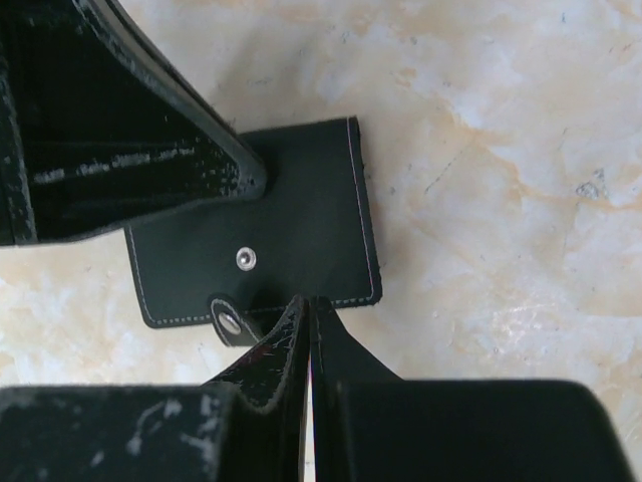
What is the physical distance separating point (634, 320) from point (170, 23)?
9.07 inches

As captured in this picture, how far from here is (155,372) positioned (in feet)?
0.686

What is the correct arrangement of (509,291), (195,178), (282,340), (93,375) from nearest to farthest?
(282,340), (195,178), (509,291), (93,375)

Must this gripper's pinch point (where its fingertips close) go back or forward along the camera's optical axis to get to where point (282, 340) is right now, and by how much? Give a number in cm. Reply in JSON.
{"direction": "back", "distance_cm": 4.8}

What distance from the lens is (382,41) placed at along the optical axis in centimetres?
17.7

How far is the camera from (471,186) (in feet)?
0.564

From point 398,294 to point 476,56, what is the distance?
0.100 m

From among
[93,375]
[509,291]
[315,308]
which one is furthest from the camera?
[93,375]

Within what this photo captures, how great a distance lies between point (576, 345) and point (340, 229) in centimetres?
10.2

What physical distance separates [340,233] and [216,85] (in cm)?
8.8

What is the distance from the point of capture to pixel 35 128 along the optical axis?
0.114 metres

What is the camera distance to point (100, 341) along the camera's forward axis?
0.215 meters

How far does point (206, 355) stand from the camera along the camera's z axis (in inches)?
7.97

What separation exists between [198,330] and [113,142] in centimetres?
10.4

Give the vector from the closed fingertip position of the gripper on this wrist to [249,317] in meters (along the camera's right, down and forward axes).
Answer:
(-0.027, 0.010, 0.029)

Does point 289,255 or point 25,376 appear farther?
point 25,376

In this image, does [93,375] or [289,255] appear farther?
[93,375]

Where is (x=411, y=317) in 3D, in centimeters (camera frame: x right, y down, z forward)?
(3.8, 3.2, 18.0)

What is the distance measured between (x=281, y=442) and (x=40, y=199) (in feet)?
0.347

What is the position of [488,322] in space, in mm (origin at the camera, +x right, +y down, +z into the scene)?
(67, 33, 173)

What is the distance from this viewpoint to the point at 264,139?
176 mm

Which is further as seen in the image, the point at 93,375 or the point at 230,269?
the point at 93,375

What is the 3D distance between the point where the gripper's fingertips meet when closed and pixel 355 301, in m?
0.028

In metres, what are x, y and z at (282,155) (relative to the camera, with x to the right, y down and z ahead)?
(-0.016, -0.035, 0.175)

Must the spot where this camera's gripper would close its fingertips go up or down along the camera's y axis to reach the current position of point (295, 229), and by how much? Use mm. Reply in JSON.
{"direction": "up", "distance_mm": 26}

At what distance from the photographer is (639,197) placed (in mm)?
159

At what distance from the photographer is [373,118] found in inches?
7.06
